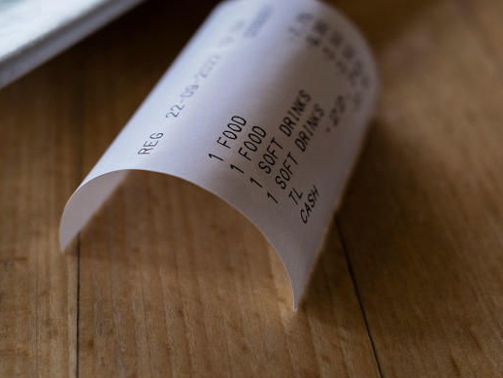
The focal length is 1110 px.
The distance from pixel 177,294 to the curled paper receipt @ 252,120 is 0.030 m.
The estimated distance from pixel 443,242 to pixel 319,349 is 0.033 m.
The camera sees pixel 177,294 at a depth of 0.177 m.
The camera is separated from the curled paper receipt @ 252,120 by 0.174 m.
